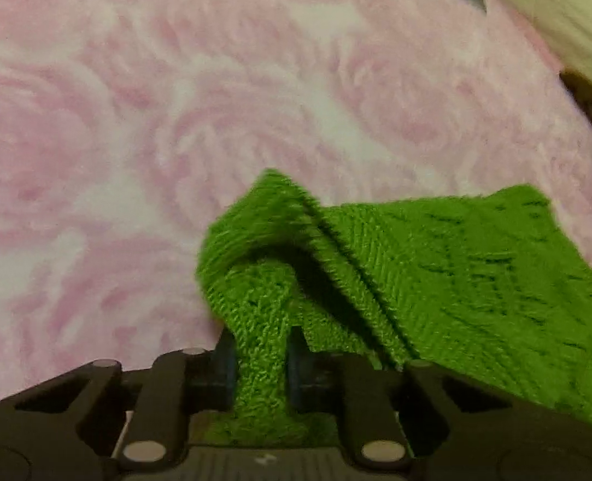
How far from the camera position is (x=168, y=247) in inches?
6.86

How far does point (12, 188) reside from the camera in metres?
0.155

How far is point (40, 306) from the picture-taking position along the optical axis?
5.58 inches

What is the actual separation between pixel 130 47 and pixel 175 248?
137 millimetres

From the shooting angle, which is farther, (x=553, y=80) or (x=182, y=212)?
(x=553, y=80)

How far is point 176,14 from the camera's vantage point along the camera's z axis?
24.2cm

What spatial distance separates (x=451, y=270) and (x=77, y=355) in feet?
0.579

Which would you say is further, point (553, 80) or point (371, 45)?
point (553, 80)

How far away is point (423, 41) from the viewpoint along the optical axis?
0.345m

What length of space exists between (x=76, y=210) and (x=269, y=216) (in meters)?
0.090

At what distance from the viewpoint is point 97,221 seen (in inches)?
6.55

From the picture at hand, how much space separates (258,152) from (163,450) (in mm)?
175

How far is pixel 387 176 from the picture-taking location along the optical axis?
0.793 feet

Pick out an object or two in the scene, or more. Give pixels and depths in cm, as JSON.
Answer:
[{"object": "green knit cloth", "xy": [441, 272], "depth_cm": 19.4}, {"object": "big pink blanket", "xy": [58, 135], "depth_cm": 17.5}]

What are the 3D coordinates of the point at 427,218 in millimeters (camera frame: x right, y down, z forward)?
(68, -11, 204)

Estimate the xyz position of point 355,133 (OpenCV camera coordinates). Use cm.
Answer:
(3.7, -6.7, 24.9)

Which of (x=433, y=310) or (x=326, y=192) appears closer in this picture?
(x=433, y=310)

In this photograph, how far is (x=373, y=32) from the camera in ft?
1.038
